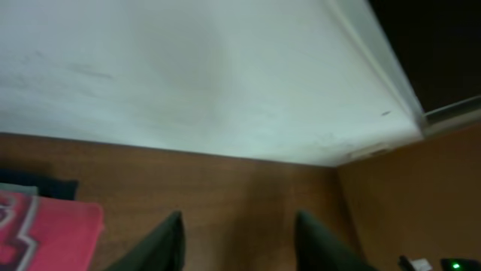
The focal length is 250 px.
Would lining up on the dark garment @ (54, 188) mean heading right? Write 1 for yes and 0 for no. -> 0
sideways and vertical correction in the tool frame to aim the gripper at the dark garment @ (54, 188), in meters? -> Left: 0.224m, down: 0.112m.
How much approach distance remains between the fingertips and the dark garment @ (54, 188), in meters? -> About 0.162m.
